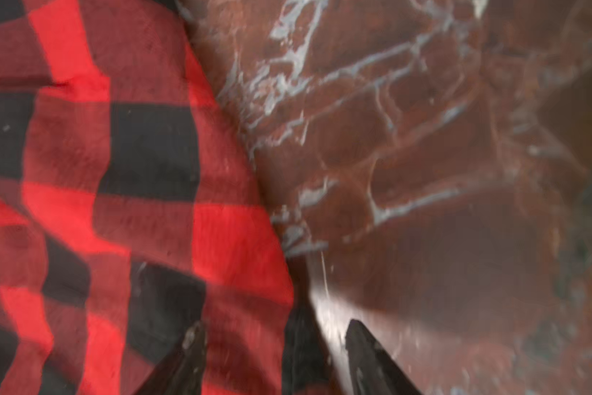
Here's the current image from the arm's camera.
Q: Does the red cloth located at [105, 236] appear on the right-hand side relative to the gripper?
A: no
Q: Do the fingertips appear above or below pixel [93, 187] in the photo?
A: below
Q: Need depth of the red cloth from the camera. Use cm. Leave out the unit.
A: 10.4
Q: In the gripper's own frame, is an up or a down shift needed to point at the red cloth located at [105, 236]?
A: up
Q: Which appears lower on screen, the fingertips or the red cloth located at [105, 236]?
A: the fingertips
